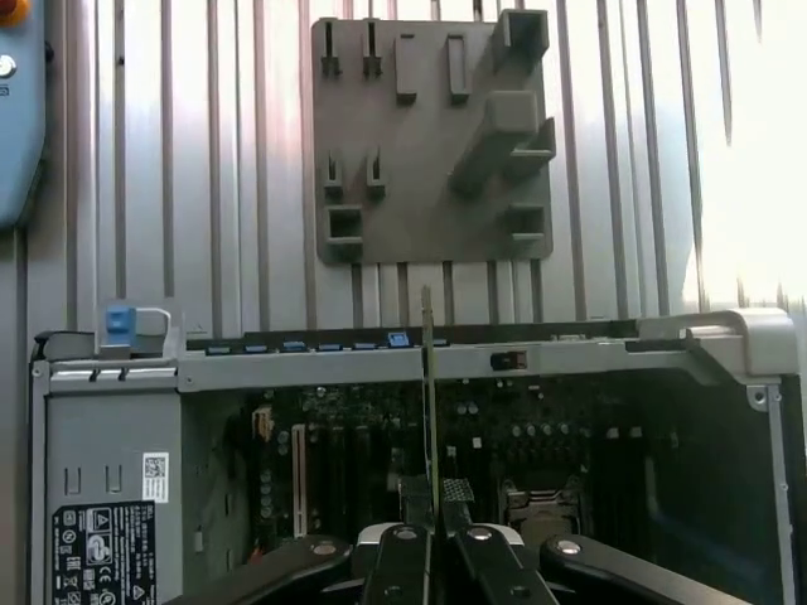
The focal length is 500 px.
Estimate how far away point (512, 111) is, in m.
0.30
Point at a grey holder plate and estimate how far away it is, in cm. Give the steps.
Position in the image: (435, 132)
Edges: (315, 140), (554, 133)
Apparent size = √((554 − 315)² + (140 − 133)²) = 239 px
Actual size ≈ 20.2 cm
Depth = focal length × actual size / apparent size = 500 × 20.2 / 239 = 42.3 cm
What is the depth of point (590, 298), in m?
0.45
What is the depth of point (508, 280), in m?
0.45
